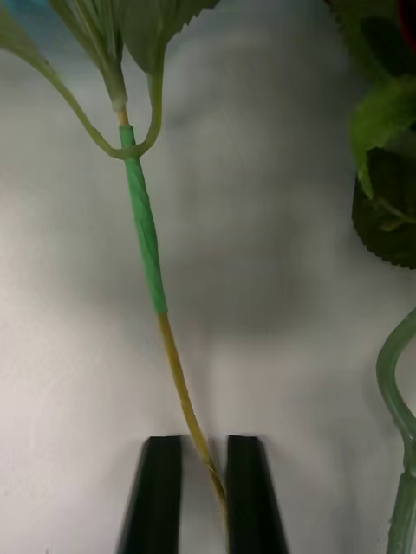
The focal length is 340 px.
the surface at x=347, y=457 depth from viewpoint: 10.5 centimetres.
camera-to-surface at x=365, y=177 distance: 9.9 centimetres.
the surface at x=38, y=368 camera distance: 10.8 centimetres.
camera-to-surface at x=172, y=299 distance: 10.7 centimetres.
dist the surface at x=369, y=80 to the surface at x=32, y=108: 10.9 centimetres.
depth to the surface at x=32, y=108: 11.0 centimetres.
